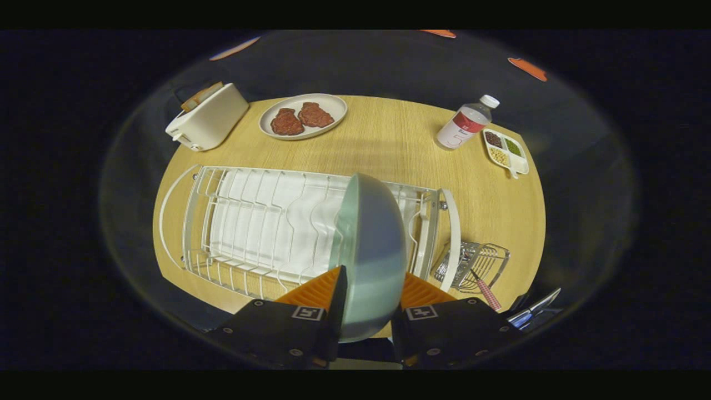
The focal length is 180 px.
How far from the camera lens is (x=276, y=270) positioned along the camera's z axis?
0.882 ft

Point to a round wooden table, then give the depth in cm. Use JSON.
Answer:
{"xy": [389, 144], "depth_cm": 33.1}

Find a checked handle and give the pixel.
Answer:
(486, 293)

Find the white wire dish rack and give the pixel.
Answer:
(266, 222)

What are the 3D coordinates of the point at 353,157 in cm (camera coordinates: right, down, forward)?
(-1.4, -10.4, 32.1)

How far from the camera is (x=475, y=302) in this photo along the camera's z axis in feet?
0.22

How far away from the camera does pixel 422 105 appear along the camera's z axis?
0.36m

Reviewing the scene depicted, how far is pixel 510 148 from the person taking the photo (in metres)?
0.33

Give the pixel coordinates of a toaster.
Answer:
(208, 118)

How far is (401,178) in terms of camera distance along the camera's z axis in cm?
31.6

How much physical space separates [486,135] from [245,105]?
2.054ft

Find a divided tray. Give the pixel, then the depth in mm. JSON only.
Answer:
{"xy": [506, 150], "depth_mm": 331}

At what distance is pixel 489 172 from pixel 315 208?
37.8 cm

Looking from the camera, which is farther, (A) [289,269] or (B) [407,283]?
(A) [289,269]

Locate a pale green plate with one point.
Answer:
[373,250]

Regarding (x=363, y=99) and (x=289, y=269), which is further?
(x=363, y=99)

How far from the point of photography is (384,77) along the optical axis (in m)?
0.34

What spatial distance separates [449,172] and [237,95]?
53.6 cm

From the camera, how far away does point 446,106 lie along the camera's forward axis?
402mm

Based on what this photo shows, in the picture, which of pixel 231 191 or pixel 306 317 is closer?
pixel 306 317

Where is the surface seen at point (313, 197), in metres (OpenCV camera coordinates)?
(-0.079, -0.019, 0.295)

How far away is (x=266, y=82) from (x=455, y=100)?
0.53 metres

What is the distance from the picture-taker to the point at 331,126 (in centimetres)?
31.9
